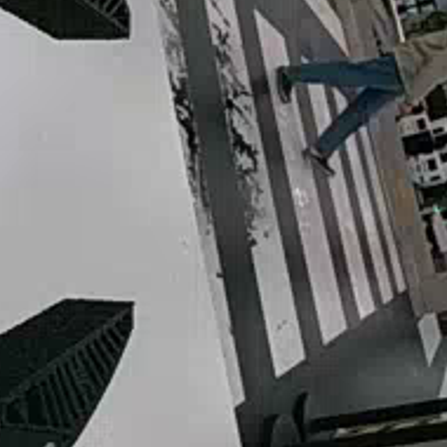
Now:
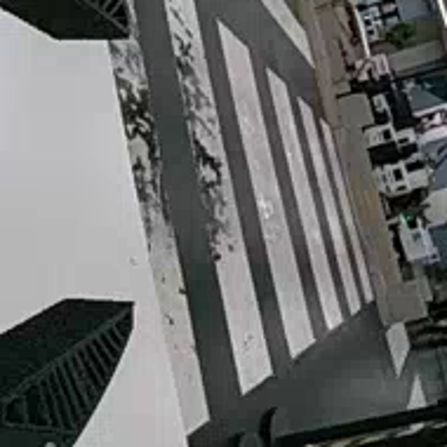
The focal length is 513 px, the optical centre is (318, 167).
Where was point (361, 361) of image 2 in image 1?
[392, 349]
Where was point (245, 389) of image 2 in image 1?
[279, 372]
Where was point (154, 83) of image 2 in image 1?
[192, 72]
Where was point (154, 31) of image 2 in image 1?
[192, 22]
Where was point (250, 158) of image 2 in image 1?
[285, 147]
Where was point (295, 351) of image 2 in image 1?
[327, 338]
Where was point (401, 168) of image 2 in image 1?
[435, 158]
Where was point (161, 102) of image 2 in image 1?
[198, 90]
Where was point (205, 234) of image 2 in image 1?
[243, 220]
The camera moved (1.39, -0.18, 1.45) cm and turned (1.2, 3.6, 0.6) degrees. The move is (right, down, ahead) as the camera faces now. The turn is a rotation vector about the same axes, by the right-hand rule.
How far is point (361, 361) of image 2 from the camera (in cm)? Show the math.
Same point in image 1: (392, 349)
Lens distortion: small
With the camera's turn undone = (392, 349) rotated by (-1.2, -3.6, -0.6) degrees = (362, 359)
Disparity in y = 359 - 361 = -2 px, too small to triangulate
Depth ≈ 467.2 cm
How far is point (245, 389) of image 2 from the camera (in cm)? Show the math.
Same point in image 1: (279, 372)
Lens distortion: small
With the camera's turn undone = (279, 372) rotated by (-1.2, -3.6, -0.6) degrees = (248, 387)
Disparity in x = 248 - 245 = 3 px, too small to triangulate
Depth ≈ 234.6 cm
